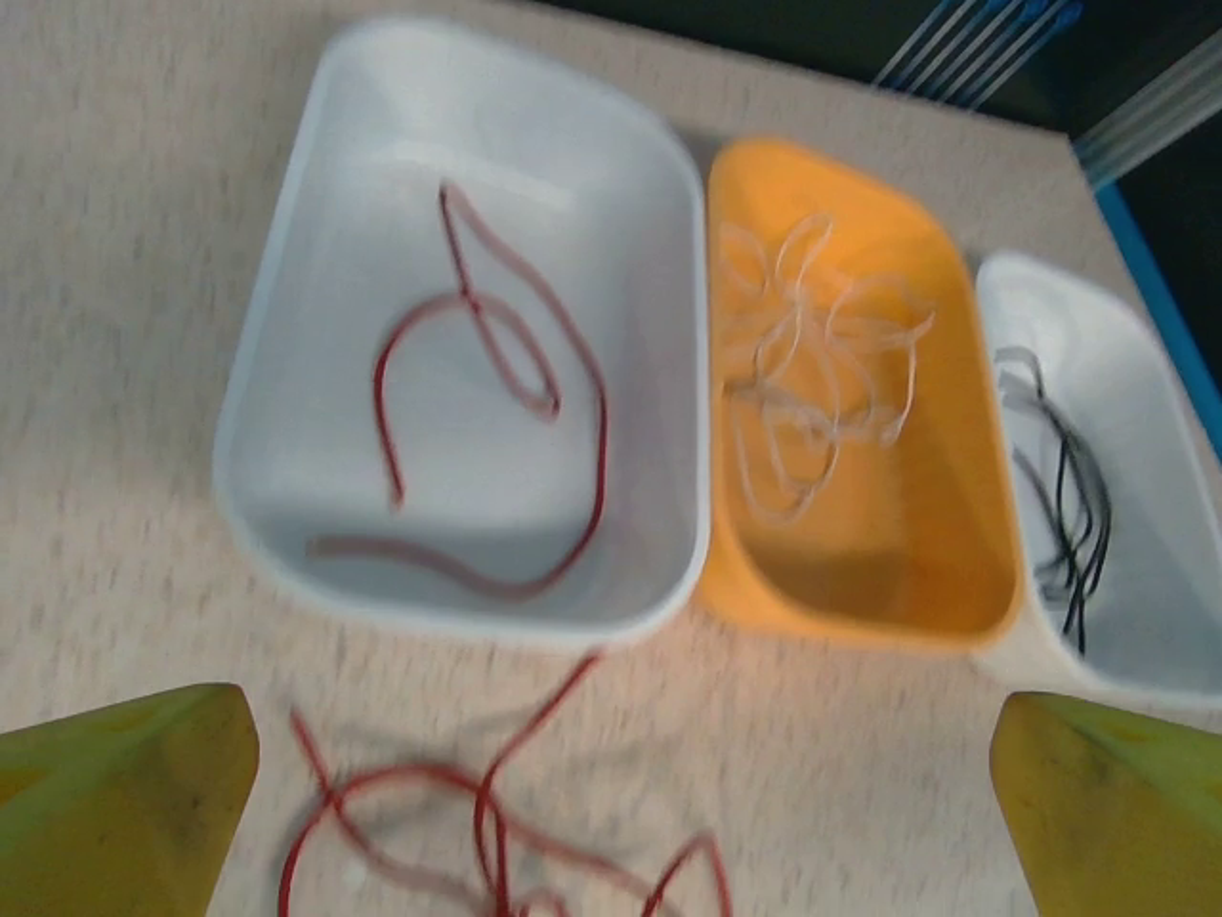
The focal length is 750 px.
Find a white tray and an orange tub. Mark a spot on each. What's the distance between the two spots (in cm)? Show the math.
White tray: pixel (583, 180), depth ≈ 36.3 cm
Orange tub: pixel (902, 554), depth ≈ 38.2 cm
Gap in the image plane ≈ 24.7 cm
Depth gap = 38.2 - 36.3 = 1.9 cm
Total distance = sqrt(gap in the image plane^2 + depth gap^2) = sqrt(24.7^2 + 1.9^2) = 24.8 cm
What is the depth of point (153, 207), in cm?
29.2
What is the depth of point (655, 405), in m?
0.315
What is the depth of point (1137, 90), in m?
0.631
